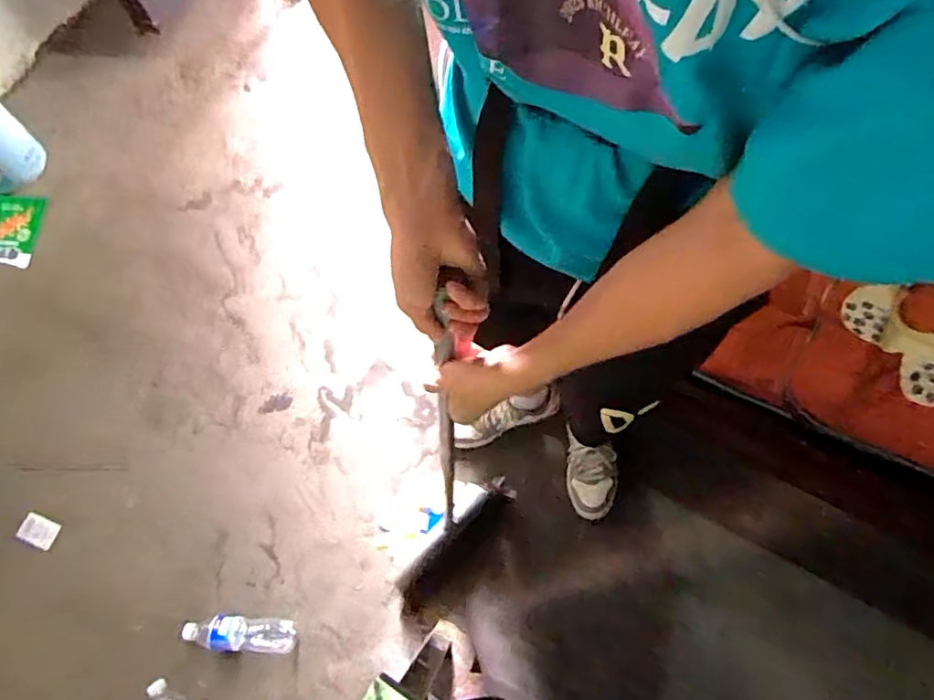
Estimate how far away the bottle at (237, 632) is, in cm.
114.2
